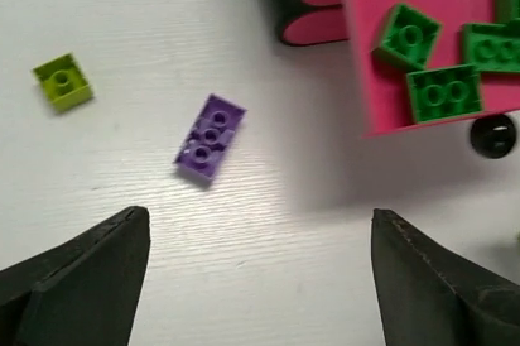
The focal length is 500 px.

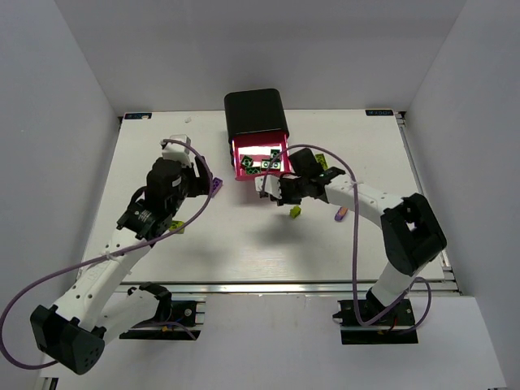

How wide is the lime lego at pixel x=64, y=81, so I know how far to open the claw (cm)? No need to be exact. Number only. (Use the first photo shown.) 3
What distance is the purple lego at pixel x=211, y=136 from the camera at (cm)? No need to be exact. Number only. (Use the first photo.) 39
